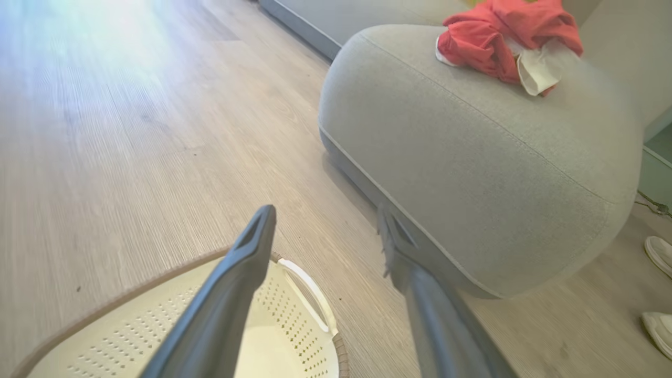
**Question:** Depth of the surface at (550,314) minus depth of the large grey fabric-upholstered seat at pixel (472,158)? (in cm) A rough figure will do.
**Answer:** ~18 cm.

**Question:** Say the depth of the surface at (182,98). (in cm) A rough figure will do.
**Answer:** ~77 cm.

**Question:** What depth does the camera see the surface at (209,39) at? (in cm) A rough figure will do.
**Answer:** ~107 cm.

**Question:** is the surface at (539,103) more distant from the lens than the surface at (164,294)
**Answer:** Yes.

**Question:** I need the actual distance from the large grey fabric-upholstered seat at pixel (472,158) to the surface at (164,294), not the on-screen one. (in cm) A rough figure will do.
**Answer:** ~46 cm.

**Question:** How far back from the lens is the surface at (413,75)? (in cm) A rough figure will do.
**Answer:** ~44 cm.

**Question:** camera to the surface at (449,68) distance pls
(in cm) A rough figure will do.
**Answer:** ~43 cm.

